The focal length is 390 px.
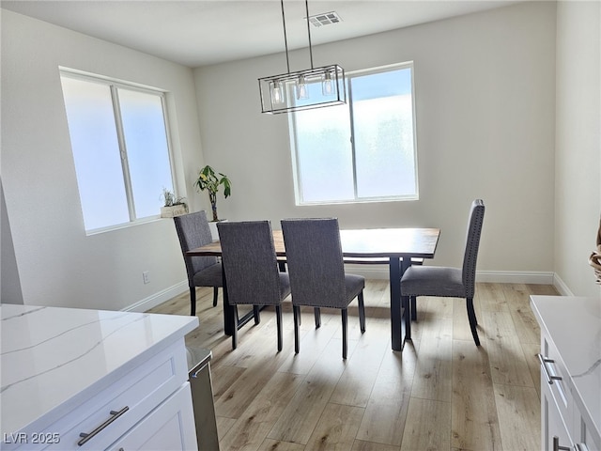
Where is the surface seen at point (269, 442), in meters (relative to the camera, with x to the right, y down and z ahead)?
(-0.15, 1.06, 1.92)

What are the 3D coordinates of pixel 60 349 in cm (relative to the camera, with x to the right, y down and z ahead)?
(-64, 33, 105)

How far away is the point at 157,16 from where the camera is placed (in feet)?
10.5

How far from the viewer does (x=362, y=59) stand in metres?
4.17

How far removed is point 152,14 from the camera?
3.17 metres

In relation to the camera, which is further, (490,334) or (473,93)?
(473,93)

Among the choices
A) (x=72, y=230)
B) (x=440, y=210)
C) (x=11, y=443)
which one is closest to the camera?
(x=11, y=443)

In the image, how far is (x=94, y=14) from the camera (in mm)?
3076

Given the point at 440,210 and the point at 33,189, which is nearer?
the point at 33,189

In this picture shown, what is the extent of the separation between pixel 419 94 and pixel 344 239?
1829 millimetres

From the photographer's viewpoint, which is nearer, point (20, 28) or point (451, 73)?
point (20, 28)

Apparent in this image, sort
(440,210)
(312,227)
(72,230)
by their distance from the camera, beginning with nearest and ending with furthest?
(312,227), (72,230), (440,210)

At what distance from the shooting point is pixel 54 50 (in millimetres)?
3217

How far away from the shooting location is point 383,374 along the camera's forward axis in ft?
8.01

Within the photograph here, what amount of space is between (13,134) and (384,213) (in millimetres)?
3376

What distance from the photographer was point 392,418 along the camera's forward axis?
2.02 metres

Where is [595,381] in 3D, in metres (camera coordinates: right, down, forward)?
(0.64, 0.33, 0.85)

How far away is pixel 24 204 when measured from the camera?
293 cm

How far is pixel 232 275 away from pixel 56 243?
4.88 feet

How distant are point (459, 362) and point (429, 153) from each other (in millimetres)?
2252

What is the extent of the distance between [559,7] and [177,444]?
425cm

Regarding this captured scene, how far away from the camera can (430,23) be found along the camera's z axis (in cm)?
388

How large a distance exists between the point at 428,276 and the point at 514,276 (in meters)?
1.69
